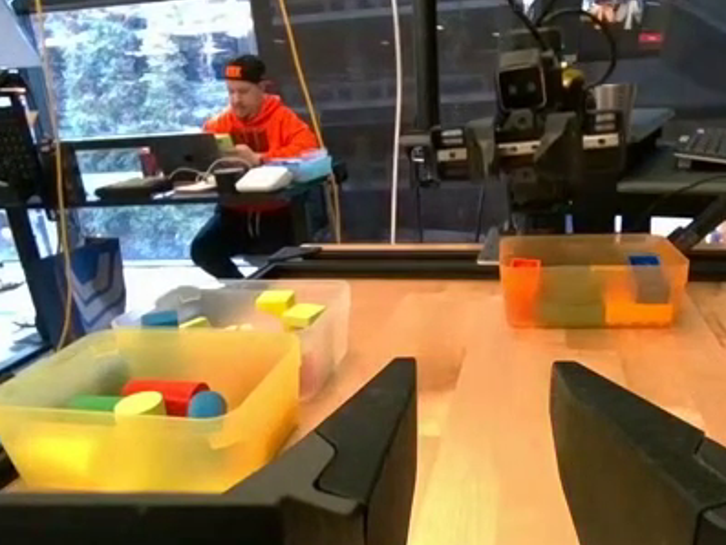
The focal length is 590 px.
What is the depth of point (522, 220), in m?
0.744
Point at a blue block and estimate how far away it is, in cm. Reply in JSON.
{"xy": [158, 319], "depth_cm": 52.4}
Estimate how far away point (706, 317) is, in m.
0.610
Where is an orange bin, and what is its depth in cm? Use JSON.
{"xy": [580, 280], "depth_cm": 58.9}
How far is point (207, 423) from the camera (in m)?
0.350
